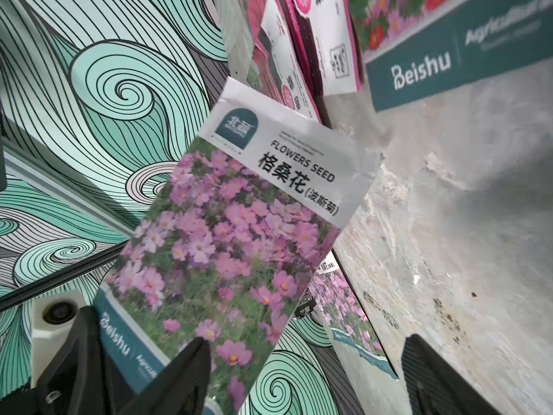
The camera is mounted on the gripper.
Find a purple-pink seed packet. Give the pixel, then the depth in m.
(233, 226), 0.141 metres
